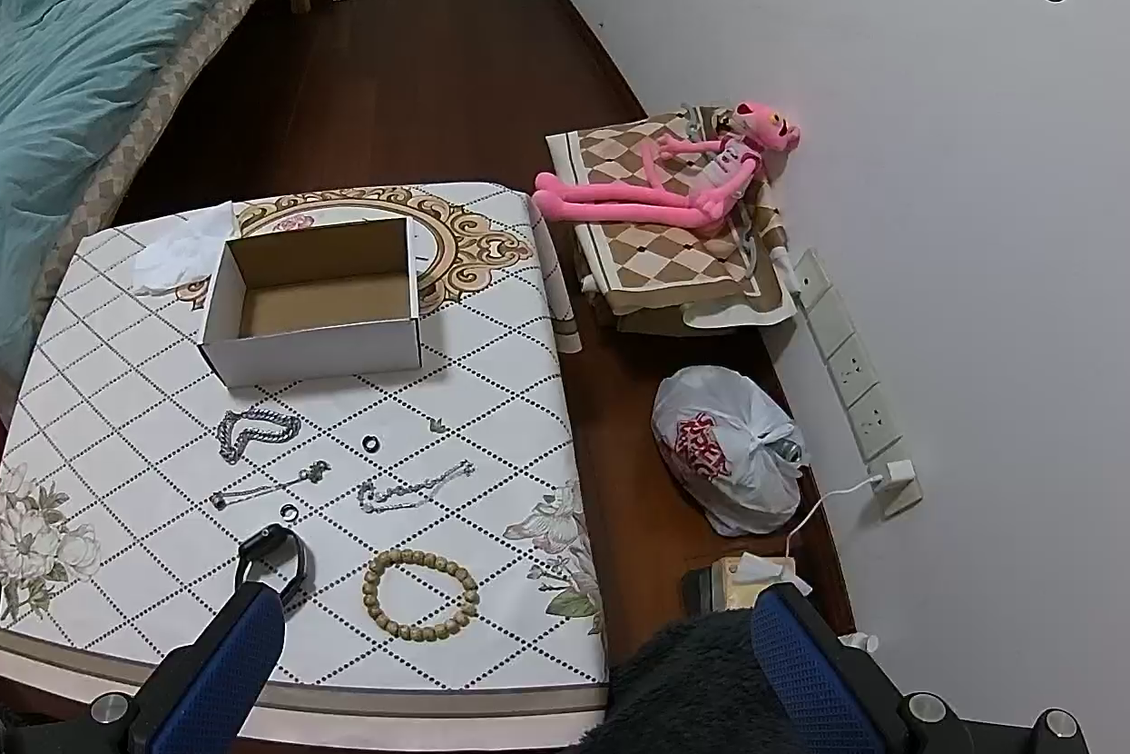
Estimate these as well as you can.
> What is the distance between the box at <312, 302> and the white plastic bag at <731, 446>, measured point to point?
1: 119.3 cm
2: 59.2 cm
2
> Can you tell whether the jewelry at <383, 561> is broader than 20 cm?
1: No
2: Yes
1
